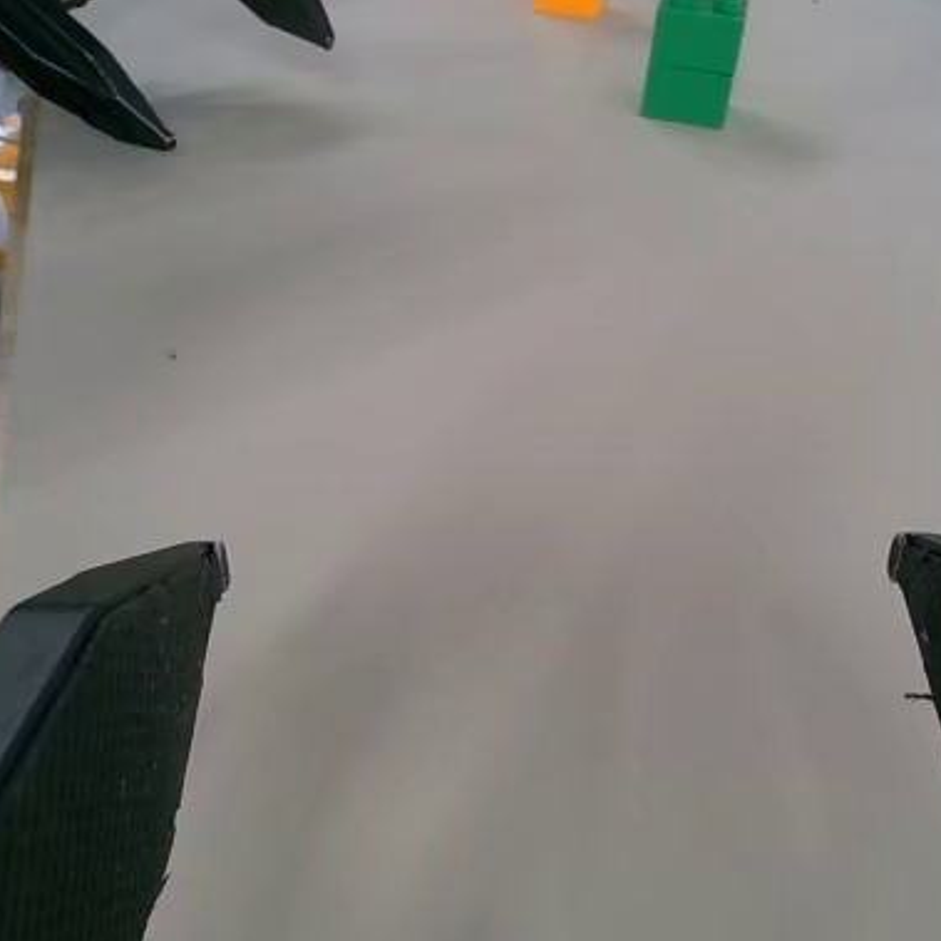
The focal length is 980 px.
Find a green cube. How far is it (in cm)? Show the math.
Location: (691, 98)
Opposite edges: (647, 91), (728, 102)
Size in the image = √((728 − 647)² + (102 − 91)²) = 82 px
True size ≈ 2.9 cm
Distance = focal length × true size / size in the image = 980 × 2.9 / 82 = 34.7 cm
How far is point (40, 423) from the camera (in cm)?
19.0
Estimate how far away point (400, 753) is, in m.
0.139
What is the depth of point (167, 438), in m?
0.191
